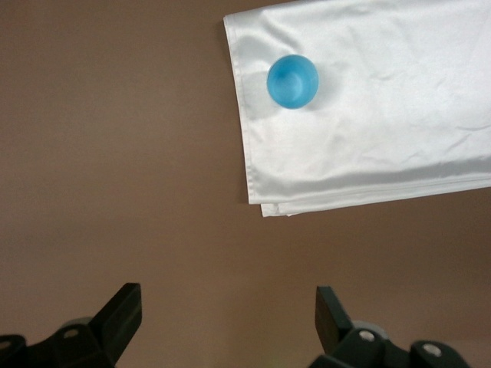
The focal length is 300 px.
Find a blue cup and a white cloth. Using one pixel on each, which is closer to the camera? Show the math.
Blue cup: pixel (292, 76), depth ≈ 44.1 cm
White cloth: pixel (394, 126), depth ≈ 51.4 cm
Comparison: 44.1 < 51.4
Closer to the camera: blue cup
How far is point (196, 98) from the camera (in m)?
0.517
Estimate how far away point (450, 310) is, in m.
0.593
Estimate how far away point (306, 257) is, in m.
0.576
